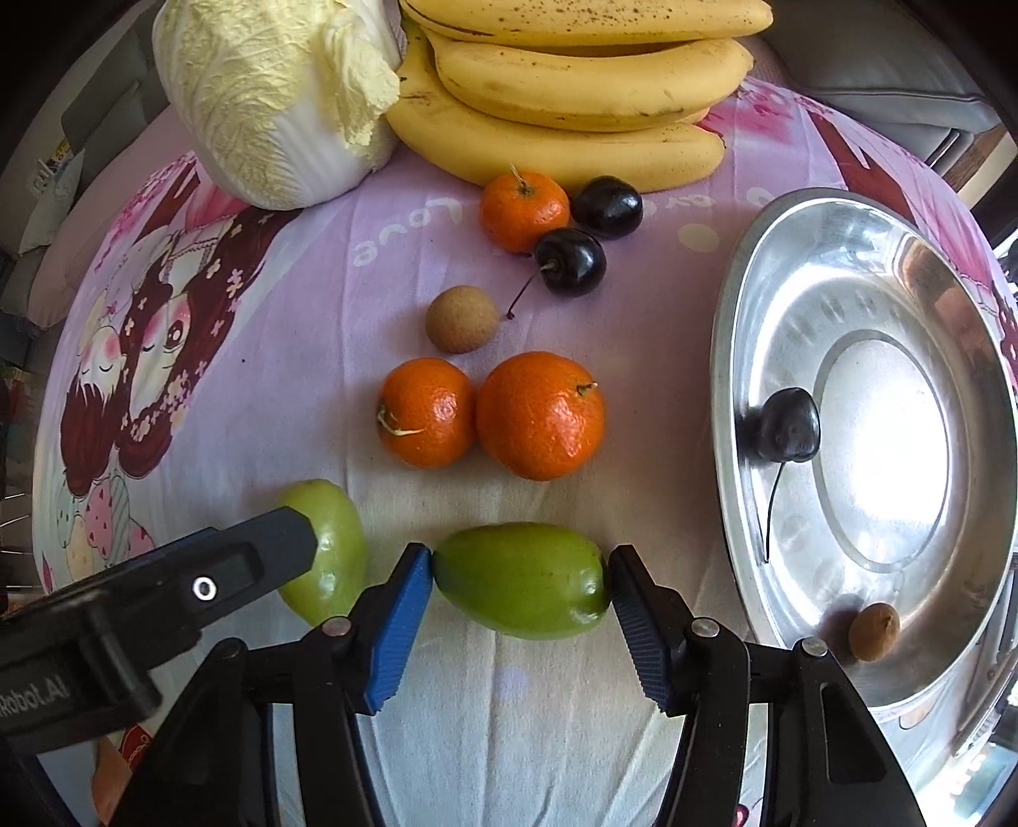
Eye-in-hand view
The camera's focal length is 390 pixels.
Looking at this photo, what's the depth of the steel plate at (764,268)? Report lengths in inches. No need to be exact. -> 4 inches.
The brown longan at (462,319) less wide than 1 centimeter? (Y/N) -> N
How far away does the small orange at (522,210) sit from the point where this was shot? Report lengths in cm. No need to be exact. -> That's 13 centimeters.
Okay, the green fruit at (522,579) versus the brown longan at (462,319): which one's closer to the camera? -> The green fruit, by the look of it.
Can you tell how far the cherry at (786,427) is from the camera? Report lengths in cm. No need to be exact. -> I'd estimate 11 centimeters.
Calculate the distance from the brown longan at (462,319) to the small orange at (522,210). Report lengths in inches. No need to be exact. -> That's roughly 2 inches.
